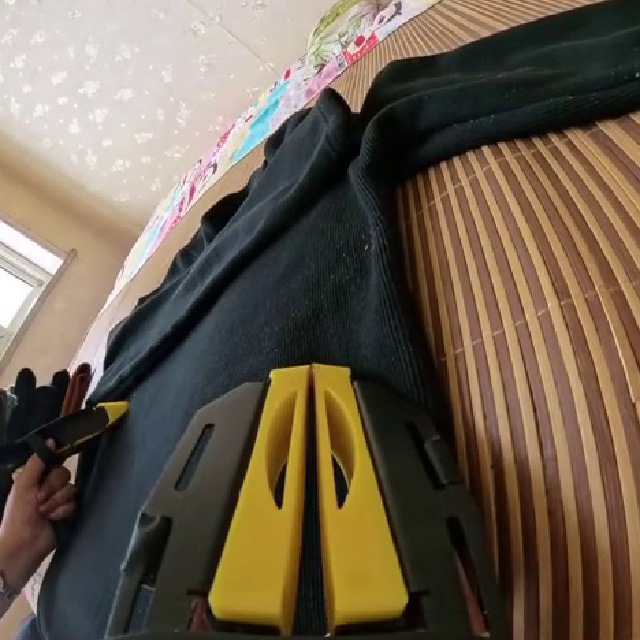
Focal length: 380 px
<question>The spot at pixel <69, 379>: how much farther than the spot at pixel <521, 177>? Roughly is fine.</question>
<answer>64 cm</answer>
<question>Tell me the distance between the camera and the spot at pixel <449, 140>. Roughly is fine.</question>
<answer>20 cm</answer>
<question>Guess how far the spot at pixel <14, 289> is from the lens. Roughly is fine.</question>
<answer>191 cm</answer>
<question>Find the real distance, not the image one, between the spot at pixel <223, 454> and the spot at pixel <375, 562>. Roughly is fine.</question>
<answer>4 cm</answer>
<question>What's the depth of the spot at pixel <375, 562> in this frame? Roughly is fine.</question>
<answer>6 cm</answer>
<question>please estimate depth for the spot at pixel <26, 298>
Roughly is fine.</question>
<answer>192 cm</answer>
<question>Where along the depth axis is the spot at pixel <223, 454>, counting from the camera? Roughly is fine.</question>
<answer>8 cm</answer>
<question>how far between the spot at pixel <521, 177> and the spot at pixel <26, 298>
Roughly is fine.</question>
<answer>255 cm</answer>
